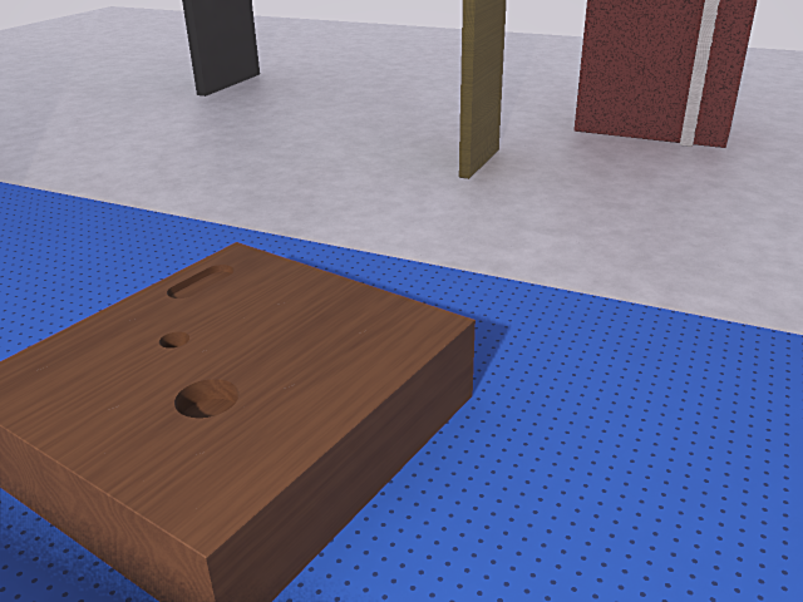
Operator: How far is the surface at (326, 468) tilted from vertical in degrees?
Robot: 0°
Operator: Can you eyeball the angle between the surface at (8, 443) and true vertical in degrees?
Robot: 0°
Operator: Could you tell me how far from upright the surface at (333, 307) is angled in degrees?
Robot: 90°
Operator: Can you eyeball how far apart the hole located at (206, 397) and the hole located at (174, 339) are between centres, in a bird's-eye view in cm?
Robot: 6 centimeters
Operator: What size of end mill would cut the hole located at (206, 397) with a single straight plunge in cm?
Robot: 3 centimeters
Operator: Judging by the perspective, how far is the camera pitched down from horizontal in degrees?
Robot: 30°
